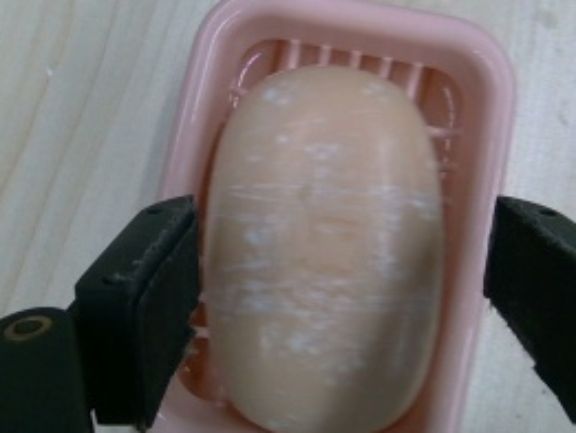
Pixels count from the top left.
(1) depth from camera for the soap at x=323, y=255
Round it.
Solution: 11 cm.
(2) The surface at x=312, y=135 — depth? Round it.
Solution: 11 cm.
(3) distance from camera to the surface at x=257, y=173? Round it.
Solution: 11 cm.
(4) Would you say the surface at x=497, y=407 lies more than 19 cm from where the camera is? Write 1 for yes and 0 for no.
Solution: 0
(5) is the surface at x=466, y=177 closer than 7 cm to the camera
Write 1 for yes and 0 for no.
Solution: 0
